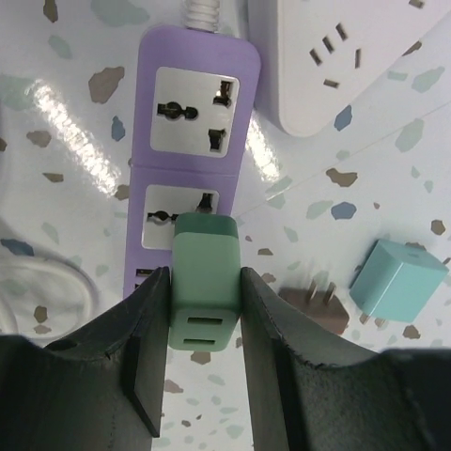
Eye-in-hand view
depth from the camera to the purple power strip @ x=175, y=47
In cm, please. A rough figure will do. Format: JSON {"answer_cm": 14}
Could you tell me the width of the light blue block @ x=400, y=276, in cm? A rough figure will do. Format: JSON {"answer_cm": 4}
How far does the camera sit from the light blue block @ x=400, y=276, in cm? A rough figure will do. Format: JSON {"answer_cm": 22}
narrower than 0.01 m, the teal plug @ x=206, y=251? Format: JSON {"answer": false}
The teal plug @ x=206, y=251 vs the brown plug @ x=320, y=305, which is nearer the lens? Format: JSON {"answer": "teal plug"}
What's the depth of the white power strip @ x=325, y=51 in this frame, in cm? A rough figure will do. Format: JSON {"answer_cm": 14}
